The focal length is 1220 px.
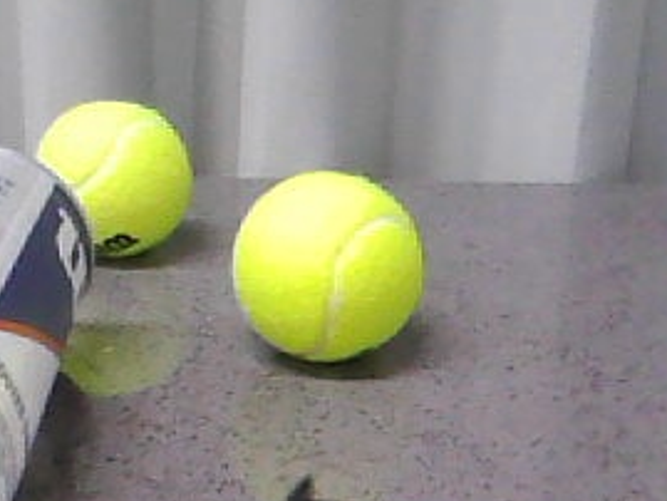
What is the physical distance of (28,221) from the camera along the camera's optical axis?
36.0cm

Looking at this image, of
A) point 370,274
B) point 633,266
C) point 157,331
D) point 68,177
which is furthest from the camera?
point 633,266

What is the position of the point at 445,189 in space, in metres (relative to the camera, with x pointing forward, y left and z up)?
(0.661, -0.060, 0.033)

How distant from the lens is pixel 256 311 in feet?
1.364

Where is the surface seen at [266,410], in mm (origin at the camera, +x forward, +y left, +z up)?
(394, 22, -52)

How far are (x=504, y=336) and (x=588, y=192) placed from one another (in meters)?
0.227

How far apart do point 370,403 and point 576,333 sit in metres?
0.107

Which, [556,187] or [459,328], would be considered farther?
[556,187]

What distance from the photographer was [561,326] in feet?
1.559

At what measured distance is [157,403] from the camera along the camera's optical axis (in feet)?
1.292

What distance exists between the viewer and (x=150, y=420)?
38.2 centimetres

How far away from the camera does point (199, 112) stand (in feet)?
2.228

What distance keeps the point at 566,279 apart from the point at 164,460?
232 millimetres

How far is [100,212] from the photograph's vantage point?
0.496 meters

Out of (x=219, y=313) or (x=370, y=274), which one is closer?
(x=370, y=274)

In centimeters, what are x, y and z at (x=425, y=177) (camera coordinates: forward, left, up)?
(69.0, -5.1, 4.1)

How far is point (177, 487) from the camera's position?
1.133ft

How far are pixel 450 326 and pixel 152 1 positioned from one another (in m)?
0.285

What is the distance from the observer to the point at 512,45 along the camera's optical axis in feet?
2.156

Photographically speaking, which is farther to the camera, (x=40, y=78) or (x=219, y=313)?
(x=40, y=78)

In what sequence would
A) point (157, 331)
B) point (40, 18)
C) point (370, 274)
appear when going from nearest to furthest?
point (370, 274), point (157, 331), point (40, 18)

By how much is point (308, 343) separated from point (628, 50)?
0.336 meters
